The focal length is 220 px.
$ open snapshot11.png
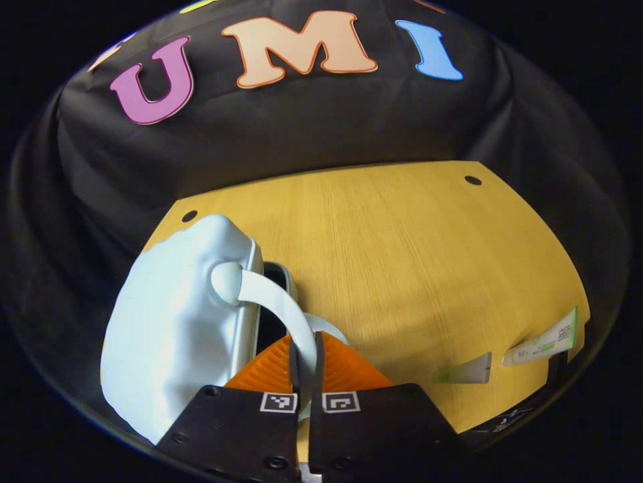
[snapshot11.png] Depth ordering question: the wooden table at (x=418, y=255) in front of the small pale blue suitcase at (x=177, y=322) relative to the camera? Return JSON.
{"answer": false}
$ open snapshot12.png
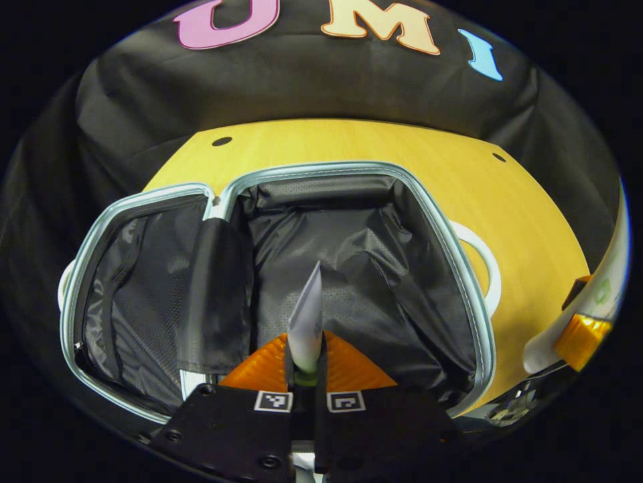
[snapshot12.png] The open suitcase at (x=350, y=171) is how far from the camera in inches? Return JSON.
{"answer_in": 9.6}
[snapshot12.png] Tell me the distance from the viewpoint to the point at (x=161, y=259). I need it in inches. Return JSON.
{"answer_in": 8.1}
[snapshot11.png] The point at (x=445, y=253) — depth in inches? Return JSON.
{"answer_in": 13.7}
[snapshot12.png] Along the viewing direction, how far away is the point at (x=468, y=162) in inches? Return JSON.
{"answer_in": 16.8}
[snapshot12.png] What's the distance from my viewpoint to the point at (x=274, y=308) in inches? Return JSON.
{"answer_in": 8.2}
